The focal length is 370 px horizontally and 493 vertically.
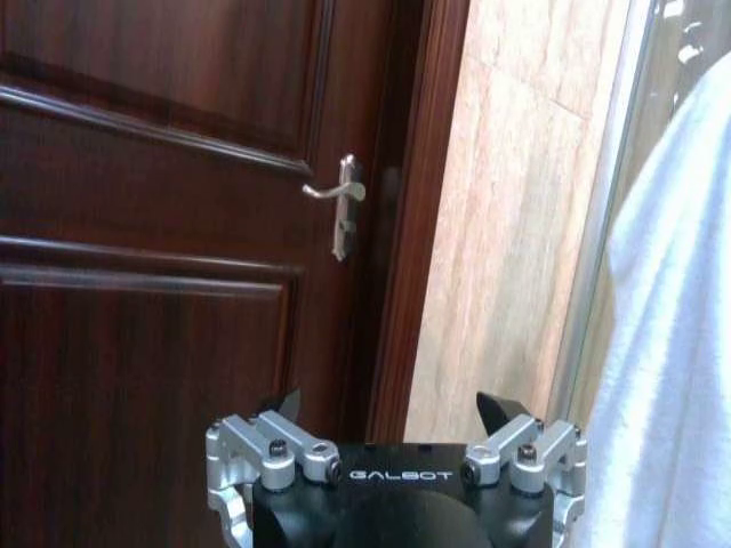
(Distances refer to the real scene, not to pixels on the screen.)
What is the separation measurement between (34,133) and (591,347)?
1.10m

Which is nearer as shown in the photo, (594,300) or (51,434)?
(51,434)

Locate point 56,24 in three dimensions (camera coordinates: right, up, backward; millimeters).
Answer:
(-386, 235, -460)

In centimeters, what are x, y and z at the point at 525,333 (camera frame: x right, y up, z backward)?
(36.8, -9.8, -87.5)

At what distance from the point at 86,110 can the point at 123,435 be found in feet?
1.20

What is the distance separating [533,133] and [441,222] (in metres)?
0.27

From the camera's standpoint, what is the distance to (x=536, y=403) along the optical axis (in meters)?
0.94

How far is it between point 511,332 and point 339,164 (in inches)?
18.87

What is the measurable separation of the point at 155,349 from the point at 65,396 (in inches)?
4.82

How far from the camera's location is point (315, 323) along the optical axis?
714 mm

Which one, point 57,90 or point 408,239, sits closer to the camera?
point 57,90

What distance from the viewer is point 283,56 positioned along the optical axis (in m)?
0.60

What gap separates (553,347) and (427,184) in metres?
0.54

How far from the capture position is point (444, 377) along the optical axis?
0.76 meters

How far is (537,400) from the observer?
0.94 m

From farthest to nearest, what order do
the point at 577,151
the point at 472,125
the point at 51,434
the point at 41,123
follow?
the point at 577,151 → the point at 472,125 → the point at 51,434 → the point at 41,123

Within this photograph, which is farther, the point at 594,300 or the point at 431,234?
the point at 594,300

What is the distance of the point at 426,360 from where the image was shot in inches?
28.79

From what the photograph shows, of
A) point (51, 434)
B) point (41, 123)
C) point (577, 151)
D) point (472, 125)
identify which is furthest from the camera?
point (577, 151)

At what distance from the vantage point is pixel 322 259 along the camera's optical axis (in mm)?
697

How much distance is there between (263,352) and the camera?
67.2 cm

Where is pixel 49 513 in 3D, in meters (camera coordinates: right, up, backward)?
(-0.479, -0.264, -0.556)

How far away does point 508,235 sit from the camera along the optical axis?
791 mm
